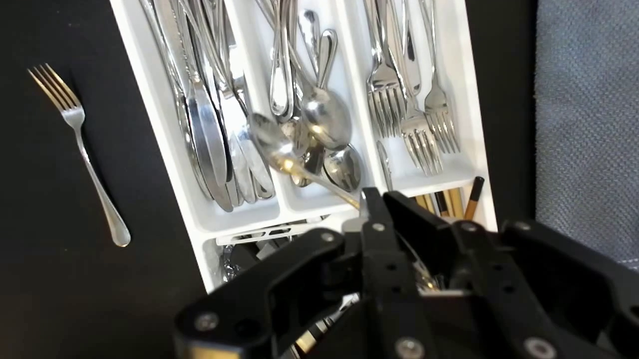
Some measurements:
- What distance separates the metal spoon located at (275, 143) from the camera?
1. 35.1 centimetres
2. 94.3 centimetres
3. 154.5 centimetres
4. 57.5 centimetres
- 1. 35.1 centimetres
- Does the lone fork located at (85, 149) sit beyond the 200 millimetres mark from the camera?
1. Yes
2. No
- 1. Yes
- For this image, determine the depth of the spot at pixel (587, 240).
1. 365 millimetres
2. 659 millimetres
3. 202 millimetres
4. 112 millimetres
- 1. 365 millimetres
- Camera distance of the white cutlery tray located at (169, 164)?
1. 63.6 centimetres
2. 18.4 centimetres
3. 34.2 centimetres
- 3. 34.2 centimetres
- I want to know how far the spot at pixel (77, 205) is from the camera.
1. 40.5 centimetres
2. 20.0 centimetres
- 1. 40.5 centimetres
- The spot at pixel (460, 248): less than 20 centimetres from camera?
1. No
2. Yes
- 2. Yes
